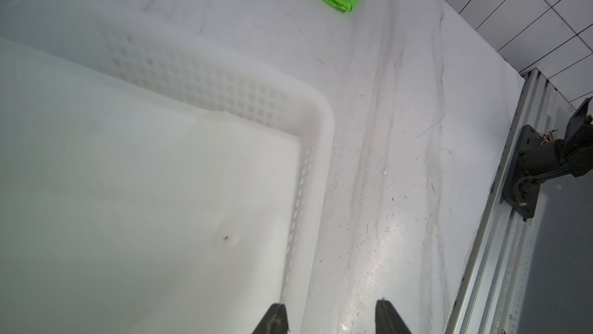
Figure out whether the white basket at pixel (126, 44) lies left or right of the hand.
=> Should be left.
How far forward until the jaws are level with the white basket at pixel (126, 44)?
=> 0.167 m.
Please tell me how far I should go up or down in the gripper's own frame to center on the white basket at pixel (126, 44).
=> Just 0.102 m up.
